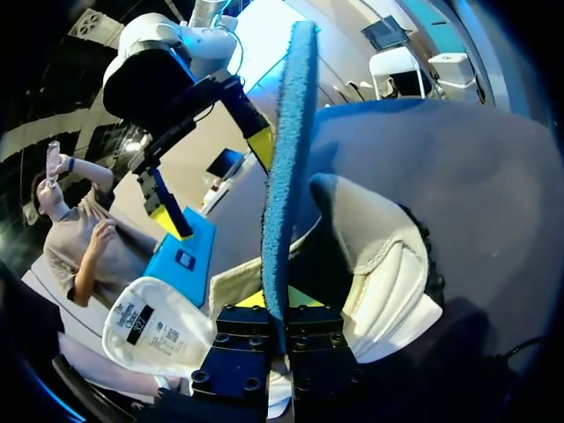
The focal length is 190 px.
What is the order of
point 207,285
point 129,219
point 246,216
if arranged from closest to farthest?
1. point 207,285
2. point 246,216
3. point 129,219

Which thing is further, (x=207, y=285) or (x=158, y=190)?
(x=207, y=285)

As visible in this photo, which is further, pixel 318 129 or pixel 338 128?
pixel 318 129

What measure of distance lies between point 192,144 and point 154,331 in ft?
7.919

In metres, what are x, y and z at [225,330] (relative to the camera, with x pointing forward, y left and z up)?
(0.069, 0.025, -0.051)

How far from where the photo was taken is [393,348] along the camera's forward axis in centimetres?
8.6

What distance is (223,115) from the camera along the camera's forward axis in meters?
1.870

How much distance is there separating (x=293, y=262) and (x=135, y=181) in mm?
2746

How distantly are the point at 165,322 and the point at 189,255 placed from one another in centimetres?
38.4

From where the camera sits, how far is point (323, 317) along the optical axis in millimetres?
71

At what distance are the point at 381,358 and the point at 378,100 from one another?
51.0 centimetres

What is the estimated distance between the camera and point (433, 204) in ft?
0.465

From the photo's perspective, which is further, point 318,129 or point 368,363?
point 318,129

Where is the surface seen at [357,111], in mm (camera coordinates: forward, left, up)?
(412, -205, 278)

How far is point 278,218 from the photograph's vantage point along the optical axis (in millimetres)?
61

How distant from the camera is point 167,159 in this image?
6.968ft

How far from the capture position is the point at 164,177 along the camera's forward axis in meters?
2.248

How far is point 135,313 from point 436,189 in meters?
0.292

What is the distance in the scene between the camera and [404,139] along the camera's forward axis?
22.3 cm

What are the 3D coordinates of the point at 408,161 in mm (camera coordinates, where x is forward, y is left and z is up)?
(197, -169, 71)

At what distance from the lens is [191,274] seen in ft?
1.322

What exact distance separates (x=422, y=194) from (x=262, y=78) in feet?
6.128

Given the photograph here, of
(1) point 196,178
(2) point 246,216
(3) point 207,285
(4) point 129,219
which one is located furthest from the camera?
(1) point 196,178
